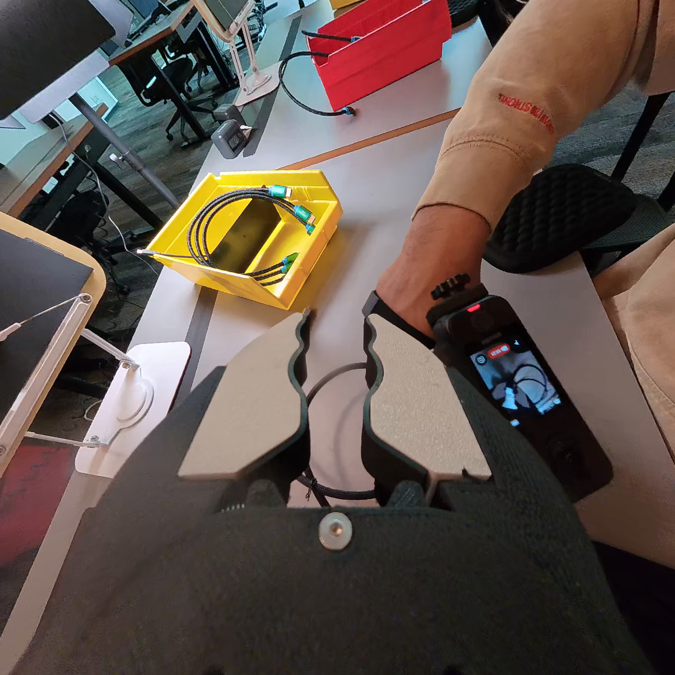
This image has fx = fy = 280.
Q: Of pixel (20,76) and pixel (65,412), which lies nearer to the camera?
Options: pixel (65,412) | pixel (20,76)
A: pixel (20,76)
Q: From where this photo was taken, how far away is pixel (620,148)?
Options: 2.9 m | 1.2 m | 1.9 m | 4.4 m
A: 1.2 m
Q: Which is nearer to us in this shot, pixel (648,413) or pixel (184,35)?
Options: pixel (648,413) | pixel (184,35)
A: pixel (648,413)
